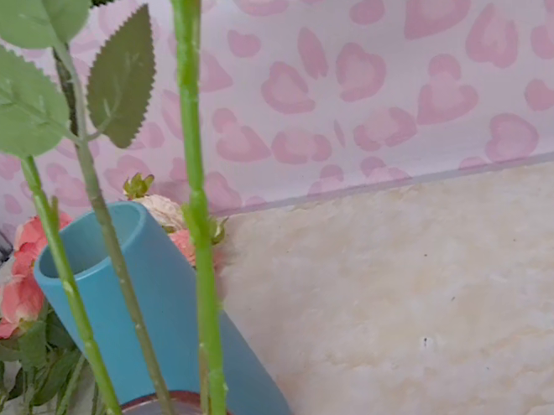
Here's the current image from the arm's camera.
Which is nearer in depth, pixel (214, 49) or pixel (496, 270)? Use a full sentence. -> Between pixel (214, 49) and pixel (496, 270), the one that comes first in depth is pixel (496, 270).
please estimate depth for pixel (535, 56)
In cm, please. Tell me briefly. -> The scene depth at pixel (535, 56) is 54.5 cm.
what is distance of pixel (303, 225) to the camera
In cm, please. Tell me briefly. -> The camera is separated from pixel (303, 225) by 65.9 cm.
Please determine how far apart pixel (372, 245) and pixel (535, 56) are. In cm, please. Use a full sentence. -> Measured in 3D, the distance from pixel (372, 245) to pixel (535, 56) is 24.6 cm.
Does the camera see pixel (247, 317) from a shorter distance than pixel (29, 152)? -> no
